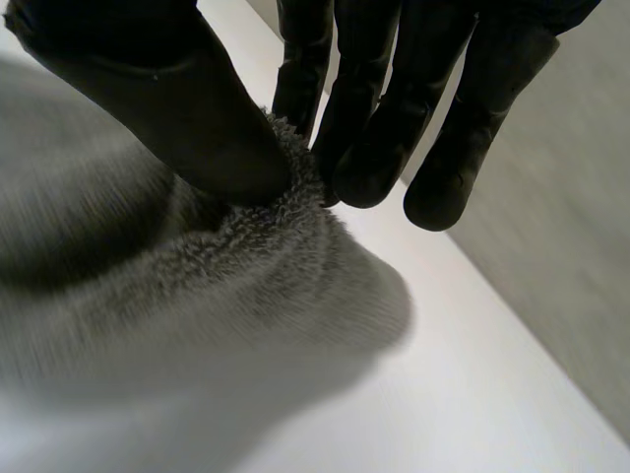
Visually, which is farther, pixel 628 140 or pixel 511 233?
pixel 511 233

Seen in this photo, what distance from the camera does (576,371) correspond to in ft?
1.792

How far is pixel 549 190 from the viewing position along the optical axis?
0.537m

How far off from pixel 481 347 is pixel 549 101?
0.344m

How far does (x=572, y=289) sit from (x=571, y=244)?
0.063 metres

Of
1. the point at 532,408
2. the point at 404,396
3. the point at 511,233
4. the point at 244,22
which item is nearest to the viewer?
the point at 404,396

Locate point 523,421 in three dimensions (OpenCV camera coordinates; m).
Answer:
(0.253, 0.225, 0.460)

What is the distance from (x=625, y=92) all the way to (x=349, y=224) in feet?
1.239

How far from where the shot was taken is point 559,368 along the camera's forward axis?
0.554 meters

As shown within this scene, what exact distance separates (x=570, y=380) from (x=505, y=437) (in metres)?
0.186

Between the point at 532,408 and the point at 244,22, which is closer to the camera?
the point at 532,408

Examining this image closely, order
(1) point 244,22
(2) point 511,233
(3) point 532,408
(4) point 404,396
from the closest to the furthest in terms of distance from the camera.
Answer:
(4) point 404,396, (3) point 532,408, (2) point 511,233, (1) point 244,22

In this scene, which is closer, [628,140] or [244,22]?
[628,140]

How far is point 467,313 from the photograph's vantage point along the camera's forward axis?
506mm

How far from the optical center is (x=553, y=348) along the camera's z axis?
0.559 metres

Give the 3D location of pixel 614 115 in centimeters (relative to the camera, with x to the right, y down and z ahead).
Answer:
(38.2, -14.8, 48.4)

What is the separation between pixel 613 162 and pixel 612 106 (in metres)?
0.069

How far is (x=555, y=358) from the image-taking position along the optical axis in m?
0.559

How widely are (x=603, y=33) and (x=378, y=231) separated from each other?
1.224 feet

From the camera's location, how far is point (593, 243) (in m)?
0.515

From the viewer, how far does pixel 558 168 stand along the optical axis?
1.730 ft

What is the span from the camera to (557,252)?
54.1 cm

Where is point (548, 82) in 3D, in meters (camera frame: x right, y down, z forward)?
(0.322, -0.205, 0.521)
